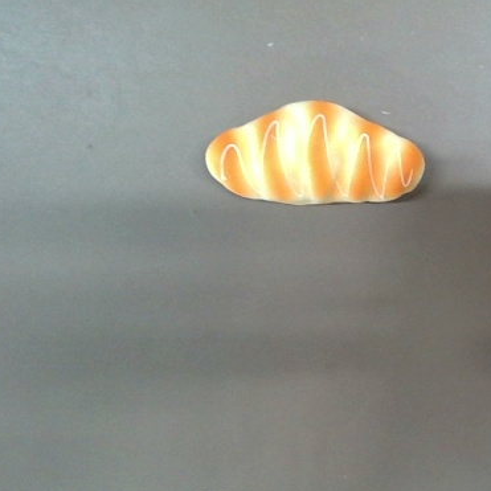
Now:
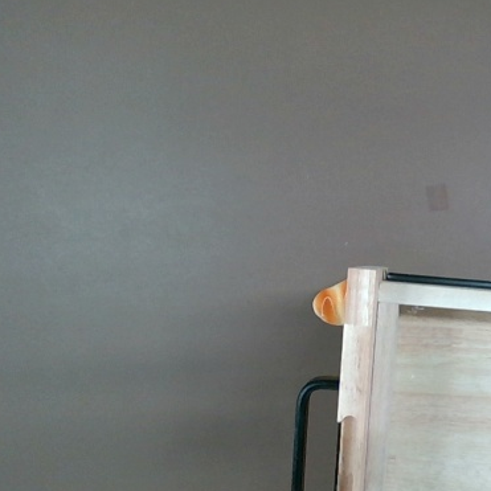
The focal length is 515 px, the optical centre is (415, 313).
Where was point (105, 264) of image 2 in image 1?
out of view
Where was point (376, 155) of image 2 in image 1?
out of view
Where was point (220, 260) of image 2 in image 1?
[24, 59]
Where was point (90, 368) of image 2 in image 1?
out of view
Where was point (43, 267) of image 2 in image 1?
out of view
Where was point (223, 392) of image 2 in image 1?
[63, 305]
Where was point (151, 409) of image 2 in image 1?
out of view
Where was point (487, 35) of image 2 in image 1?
out of view
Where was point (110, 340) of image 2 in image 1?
out of view
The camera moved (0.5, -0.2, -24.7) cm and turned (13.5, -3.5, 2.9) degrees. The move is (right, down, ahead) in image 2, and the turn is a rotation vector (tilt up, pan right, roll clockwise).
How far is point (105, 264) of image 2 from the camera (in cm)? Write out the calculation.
In image 1: out of view, so can't triangulate
Estimated depth ≈ 59.9 cm
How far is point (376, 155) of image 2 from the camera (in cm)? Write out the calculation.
In image 1: out of view, so can't triangulate
Estimated depth ≈ 59.4 cm
